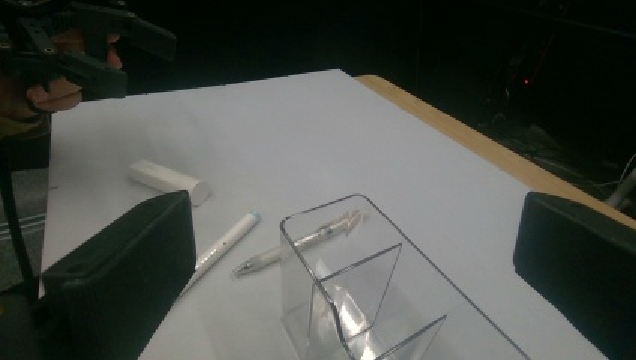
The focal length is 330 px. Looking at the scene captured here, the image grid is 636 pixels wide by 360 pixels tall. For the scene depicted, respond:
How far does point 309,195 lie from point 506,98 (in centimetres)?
183.8

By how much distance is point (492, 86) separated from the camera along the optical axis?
159.6cm

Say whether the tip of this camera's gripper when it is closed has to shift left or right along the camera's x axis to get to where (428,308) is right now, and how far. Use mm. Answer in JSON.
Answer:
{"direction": "right", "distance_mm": 54}

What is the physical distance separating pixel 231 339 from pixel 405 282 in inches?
5.17

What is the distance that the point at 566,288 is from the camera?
0.07 m

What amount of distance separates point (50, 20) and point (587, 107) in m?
2.04

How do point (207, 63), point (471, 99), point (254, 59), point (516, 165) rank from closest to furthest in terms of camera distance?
point (516, 165) → point (207, 63) → point (254, 59) → point (471, 99)

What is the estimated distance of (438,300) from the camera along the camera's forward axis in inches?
6.93

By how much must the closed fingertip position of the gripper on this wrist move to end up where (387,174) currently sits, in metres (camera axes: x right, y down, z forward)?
(0.079, -0.013, 0.297)

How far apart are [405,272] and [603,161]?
75.05 inches

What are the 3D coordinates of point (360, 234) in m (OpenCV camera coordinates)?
(0.029, 0.038, 0.224)

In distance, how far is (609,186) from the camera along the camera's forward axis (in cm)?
154.5

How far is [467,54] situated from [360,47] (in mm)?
500

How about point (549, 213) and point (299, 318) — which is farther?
point (299, 318)

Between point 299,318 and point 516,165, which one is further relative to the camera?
point 516,165

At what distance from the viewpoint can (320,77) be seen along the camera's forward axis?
2.143 ft

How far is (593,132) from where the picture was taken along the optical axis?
1578mm

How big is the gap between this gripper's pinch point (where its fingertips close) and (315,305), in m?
0.08

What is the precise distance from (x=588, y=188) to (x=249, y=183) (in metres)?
1.87

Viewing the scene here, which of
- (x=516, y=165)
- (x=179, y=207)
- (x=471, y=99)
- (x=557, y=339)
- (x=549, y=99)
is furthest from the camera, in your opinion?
(x=549, y=99)

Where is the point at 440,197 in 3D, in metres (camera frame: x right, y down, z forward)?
(0.143, 0.021, 0.382)

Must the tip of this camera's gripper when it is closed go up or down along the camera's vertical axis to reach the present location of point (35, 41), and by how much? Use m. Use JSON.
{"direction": "up", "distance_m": 0.101}

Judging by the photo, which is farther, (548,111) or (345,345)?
(548,111)

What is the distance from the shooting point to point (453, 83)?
5.071ft

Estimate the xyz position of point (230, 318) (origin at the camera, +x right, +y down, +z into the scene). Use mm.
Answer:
(-66, 105, 245)

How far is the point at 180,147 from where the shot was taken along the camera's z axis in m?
0.42

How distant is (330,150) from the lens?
44.4 centimetres
